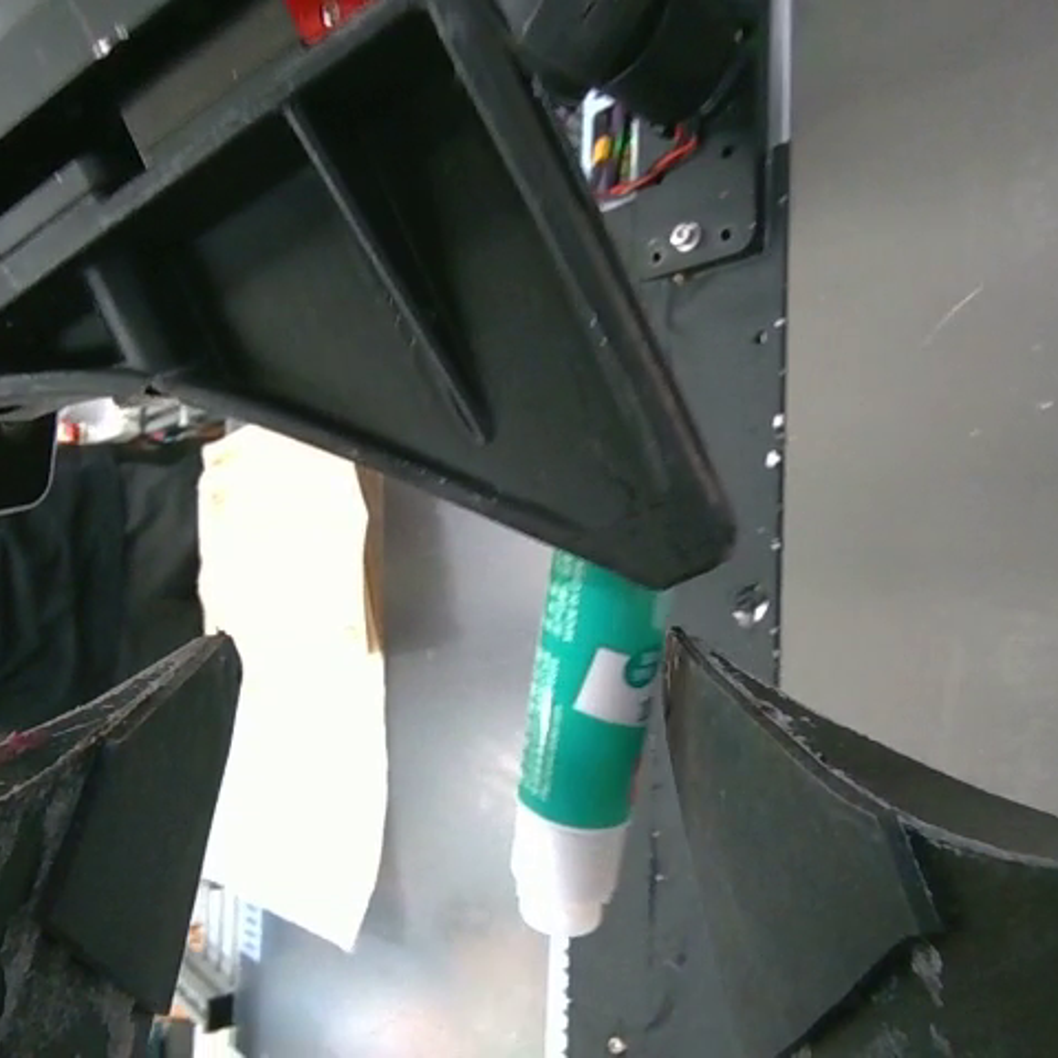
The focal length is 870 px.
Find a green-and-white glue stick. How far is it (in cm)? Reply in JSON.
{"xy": [600, 627], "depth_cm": 13.0}
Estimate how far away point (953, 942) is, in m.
0.062
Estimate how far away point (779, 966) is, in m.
0.094
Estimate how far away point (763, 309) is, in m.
0.391
